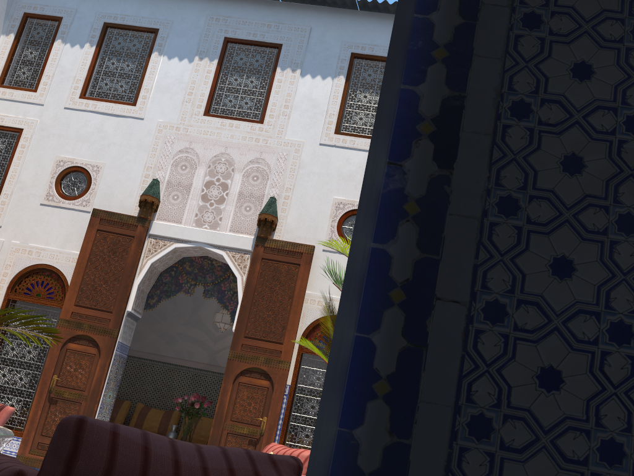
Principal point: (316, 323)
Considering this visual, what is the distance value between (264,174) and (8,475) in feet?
15.4

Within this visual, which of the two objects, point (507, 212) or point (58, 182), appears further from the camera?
point (58, 182)

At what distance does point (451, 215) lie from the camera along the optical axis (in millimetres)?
284

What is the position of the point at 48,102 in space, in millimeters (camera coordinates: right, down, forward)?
(-2869, -2362, 5798)

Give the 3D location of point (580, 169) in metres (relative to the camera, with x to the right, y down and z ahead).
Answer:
(0.14, -0.08, 0.29)

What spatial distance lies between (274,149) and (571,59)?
5.46 m

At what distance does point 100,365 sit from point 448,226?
5.17 m

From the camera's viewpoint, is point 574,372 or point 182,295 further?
point 182,295

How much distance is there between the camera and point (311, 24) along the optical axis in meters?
5.82

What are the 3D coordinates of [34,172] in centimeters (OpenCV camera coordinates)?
(-292, -156, 561)

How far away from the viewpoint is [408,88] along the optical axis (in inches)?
11.9

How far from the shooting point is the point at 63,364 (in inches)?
197

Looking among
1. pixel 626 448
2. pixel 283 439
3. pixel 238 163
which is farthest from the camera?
pixel 238 163

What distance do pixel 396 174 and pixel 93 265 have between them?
17.8 feet

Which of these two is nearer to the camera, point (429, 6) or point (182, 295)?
point (429, 6)

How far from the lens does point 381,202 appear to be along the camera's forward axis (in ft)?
0.94

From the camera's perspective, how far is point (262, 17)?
5882 millimetres

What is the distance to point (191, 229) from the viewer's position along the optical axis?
5325mm

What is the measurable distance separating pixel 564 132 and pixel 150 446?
2.96 feet

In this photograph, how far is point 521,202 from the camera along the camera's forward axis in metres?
0.28

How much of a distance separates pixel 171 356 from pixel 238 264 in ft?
8.96

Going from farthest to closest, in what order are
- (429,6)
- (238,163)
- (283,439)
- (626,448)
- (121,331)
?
(238,163), (121,331), (283,439), (429,6), (626,448)

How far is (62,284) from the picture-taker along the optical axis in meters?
5.32
